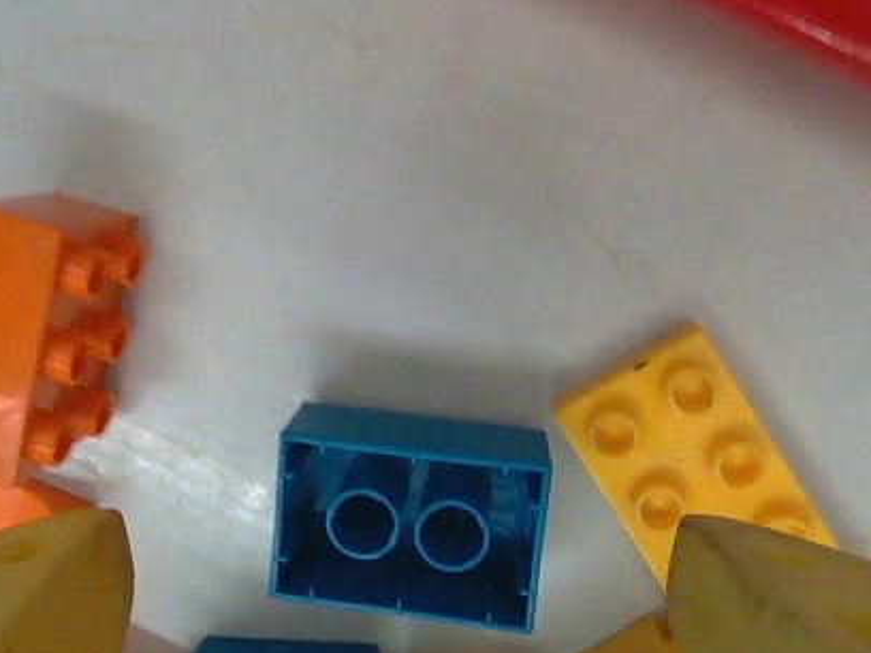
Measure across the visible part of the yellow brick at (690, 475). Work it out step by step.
Real span ≈ 3.1 cm
Endpoints: (621, 519), (764, 429)
Span in pixels = √((764 - 621)² + (519 - 429)²) = 169 px
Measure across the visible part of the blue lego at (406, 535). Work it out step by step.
Real span ≈ 3.4 cm
Endpoints: (397, 610), (421, 417)
Span in pixels = √((421 - 397)² + (610 - 417)²) = 194 px
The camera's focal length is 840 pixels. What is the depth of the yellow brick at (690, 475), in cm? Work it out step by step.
Distance = focal length × real span / span in pixels = 840 × 3.1 / 169 = 15.4 cm
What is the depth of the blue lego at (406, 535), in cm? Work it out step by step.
Distance = focal length × real span / span in pixels = 840 × 3.4 / 194 = 14.7 cm
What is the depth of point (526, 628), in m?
0.14
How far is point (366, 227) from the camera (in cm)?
16.5
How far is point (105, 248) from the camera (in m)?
0.16
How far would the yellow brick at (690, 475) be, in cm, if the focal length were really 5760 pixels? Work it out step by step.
Distance = focal length × real span / span in pixels = 5760 × 3.1 / 169 = 105.7 cm
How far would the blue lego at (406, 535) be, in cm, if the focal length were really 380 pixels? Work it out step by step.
Distance = focal length × real span / span in pixels = 380 × 3.4 / 194 = 6.7 cm
